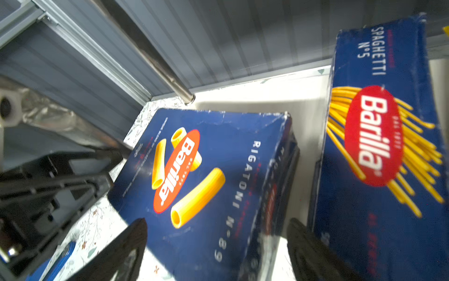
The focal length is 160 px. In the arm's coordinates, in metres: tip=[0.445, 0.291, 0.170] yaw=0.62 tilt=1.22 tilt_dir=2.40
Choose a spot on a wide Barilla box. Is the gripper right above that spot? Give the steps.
Wide Barilla box: at (198, 180)
Where the gripper would land: (230, 233)
Error right in the image ≈ -0.029 m
Error up in the image ≈ 0.043 m
Image right, in the arm's axes = (cos(yaw), sin(yaw)) = (cos(0.62), sin(0.62)) = (0.814, 0.581)
Image up, in the arm's axes = (-sin(yaw), cos(yaw)) = (-0.581, 0.814)
Move = error right * image right + error up * image up = -0.029 * (0.814, 0.581) + 0.043 * (-0.581, 0.814) = (-0.049, 0.018) m
New position = tip + move = (0.445, 0.291) + (-0.049, 0.018) = (0.396, 0.309) m
Length of the move = sqrt((-0.049)^2 + 0.018^2) = 0.052 m
Lined up (within 0.02 m)? 0.052 >= 0.02, so no
